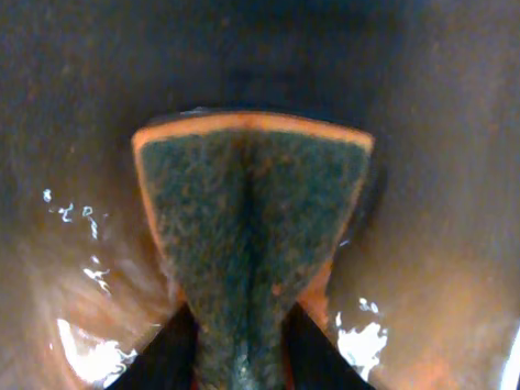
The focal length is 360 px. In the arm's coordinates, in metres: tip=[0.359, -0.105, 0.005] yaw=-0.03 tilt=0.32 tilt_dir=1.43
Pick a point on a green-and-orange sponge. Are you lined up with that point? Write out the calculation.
Green-and-orange sponge: pixel (254, 215)
Going straight down, the gripper lands at: (236, 319)
Offset right in the image ≈ 0.003 m
Offset up in the image ≈ 0.029 m
Image right, in the arm's axes = (cos(yaw), sin(yaw)) = (cos(-0.03), sin(-0.03)) = (1.000, -0.030)
Image up, in the arm's axes = (-sin(yaw), cos(yaw)) = (0.030, 1.000)
Move = offset right × image right + offset up × image up = 0.003 × (1.000, -0.030) + 0.029 × (0.030, 1.000) = (0.004, 0.029) m
Goal = tip + move = (0.359, -0.105) + (0.004, 0.029) = (0.363, -0.076) m
Length of the move = √(0.004² + 0.029²) = 0.029 m
Lined up (within 0.02 m)? 0.029 ≥ 0.02, so no
